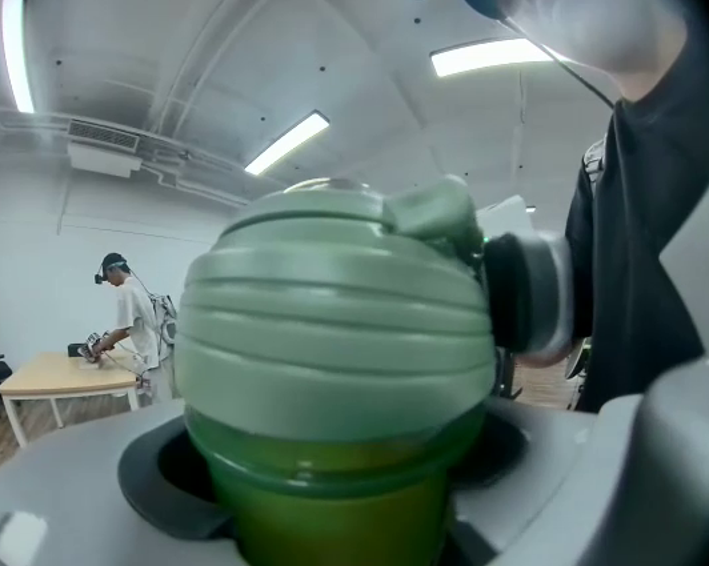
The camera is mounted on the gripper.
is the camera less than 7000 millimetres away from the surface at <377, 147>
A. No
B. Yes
B. Yes
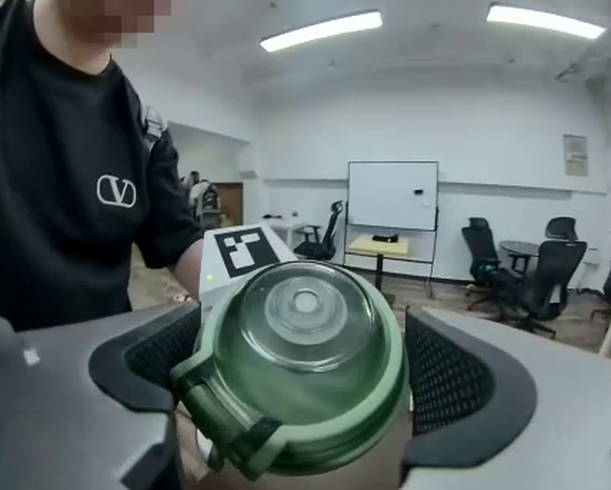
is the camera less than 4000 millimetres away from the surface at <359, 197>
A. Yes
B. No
A. Yes
